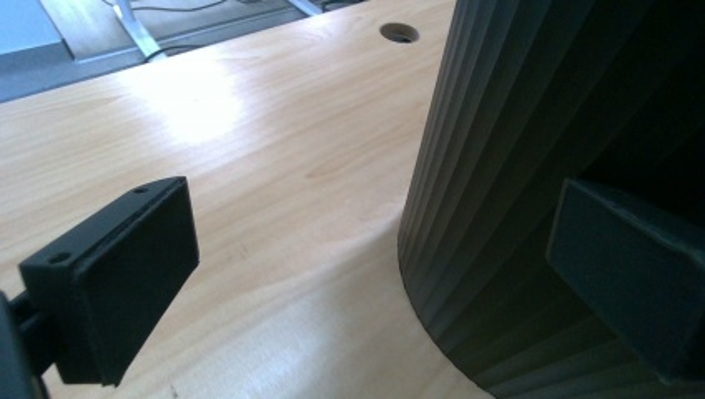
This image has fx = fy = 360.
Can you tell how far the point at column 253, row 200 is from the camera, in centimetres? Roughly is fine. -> 26 centimetres.
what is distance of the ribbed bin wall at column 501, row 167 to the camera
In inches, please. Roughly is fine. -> 4 inches.
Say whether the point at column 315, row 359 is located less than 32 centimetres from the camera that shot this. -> Yep.
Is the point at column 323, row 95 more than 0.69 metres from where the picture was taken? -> Nope.
